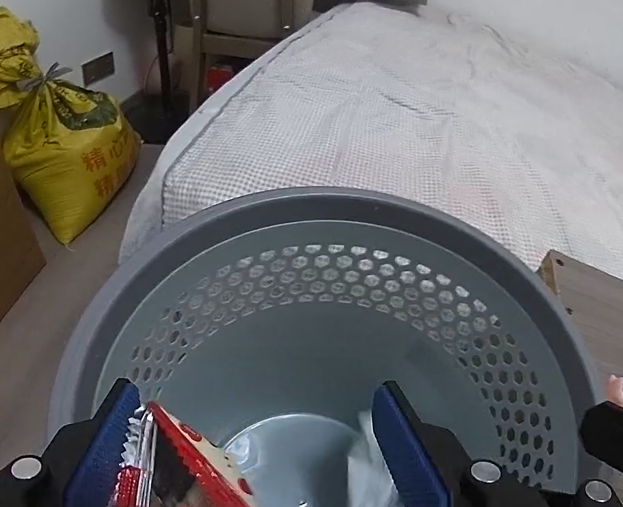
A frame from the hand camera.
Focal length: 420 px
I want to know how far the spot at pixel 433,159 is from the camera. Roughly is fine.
The spot at pixel 433,159 sits about 536 mm away.
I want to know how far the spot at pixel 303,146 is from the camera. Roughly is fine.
The spot at pixel 303,146 sits about 509 mm away.
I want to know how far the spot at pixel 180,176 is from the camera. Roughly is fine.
The spot at pixel 180,176 sits about 462 mm away.
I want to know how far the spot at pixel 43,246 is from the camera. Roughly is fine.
The spot at pixel 43,246 sits about 1003 mm away.
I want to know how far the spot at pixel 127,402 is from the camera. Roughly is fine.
The spot at pixel 127,402 sits about 98 mm away.
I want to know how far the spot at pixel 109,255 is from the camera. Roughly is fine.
The spot at pixel 109,255 sits about 1025 mm away.
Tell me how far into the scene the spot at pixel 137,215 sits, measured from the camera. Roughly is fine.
Looks like 491 mm.
